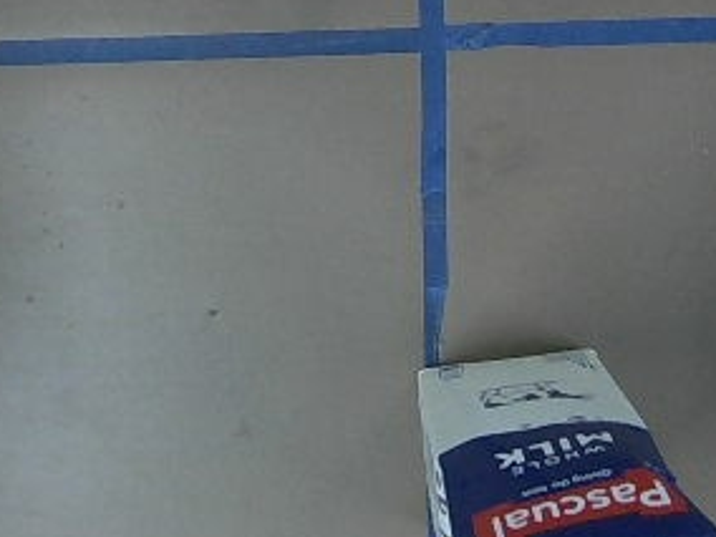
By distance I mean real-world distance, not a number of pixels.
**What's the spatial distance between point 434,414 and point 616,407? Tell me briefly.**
Around 67 millimetres, point to point.

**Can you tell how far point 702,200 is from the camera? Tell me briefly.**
Close to 474 millimetres.

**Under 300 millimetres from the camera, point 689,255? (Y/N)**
N

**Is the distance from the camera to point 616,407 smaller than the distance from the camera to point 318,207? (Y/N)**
Y

